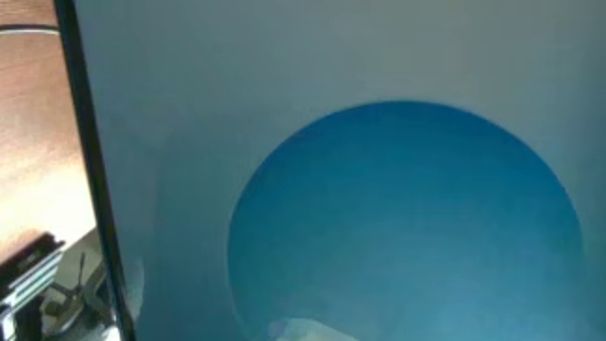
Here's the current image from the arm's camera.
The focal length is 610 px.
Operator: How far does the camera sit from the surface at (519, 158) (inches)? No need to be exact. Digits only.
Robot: 3
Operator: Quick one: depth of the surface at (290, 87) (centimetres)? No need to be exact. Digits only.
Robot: 7
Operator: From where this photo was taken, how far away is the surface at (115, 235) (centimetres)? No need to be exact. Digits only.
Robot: 8
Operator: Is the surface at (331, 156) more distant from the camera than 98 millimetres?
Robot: no
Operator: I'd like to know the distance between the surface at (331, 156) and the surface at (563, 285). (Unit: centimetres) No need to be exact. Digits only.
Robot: 3
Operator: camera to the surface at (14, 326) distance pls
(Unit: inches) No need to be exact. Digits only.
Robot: 26
